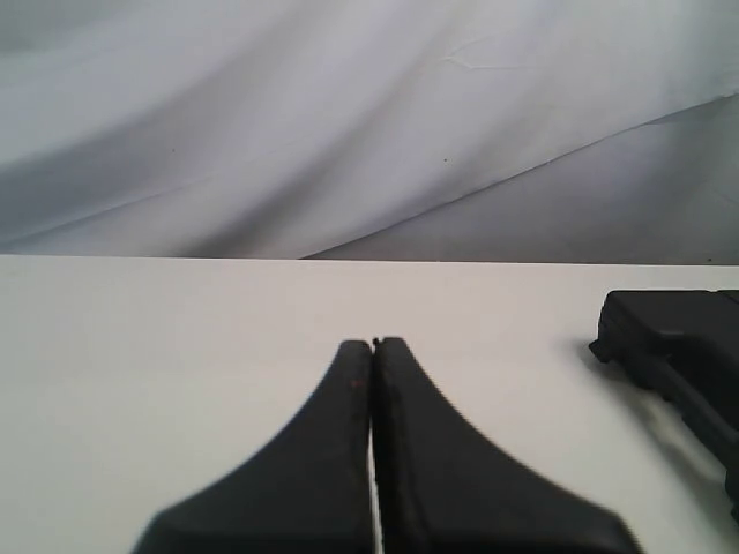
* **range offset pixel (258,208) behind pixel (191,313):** 0.34 metres
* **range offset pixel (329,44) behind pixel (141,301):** 0.24 metres
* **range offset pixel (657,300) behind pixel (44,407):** 0.07 metres
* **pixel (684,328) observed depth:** 0.47 metres
